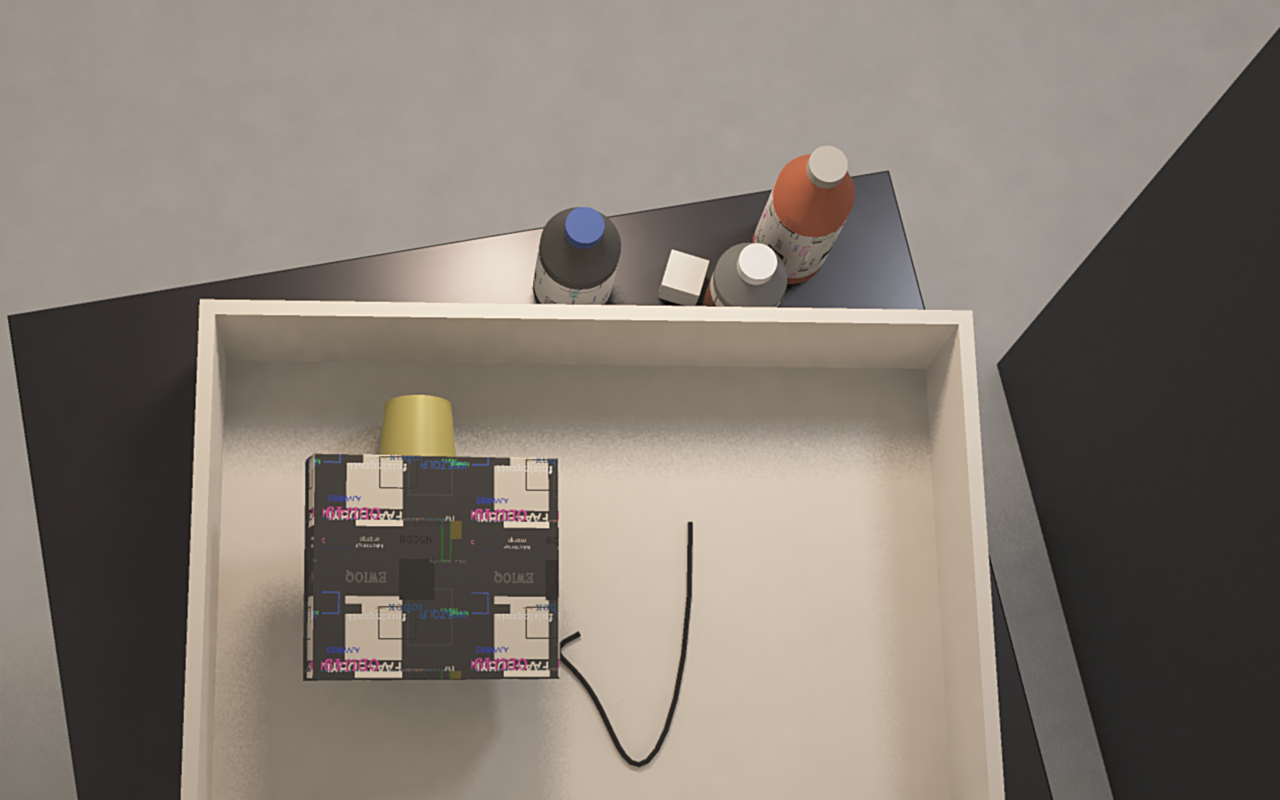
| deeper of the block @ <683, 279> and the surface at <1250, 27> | The surface at <1250, 27> |
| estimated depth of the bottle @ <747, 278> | 1.76 m |
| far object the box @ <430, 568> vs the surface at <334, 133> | The surface at <334, 133> |
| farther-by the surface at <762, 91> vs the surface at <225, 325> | 1.04 m |
